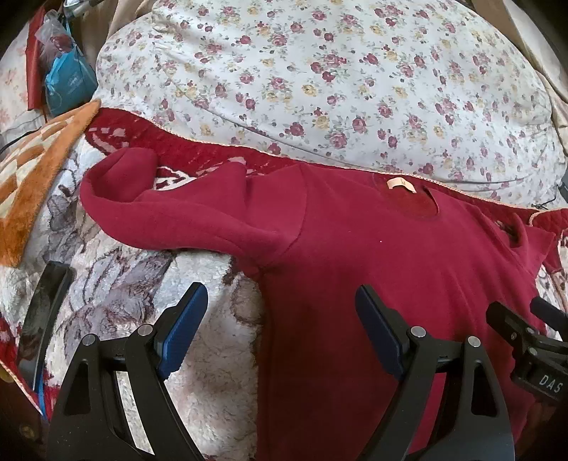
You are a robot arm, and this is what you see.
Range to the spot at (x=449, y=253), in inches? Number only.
7.2
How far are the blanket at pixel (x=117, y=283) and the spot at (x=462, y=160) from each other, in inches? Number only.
22.0
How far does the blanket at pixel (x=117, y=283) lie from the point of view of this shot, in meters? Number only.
0.145
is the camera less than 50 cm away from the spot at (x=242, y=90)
yes
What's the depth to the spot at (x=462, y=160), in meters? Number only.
0.305
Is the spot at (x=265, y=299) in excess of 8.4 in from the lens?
no
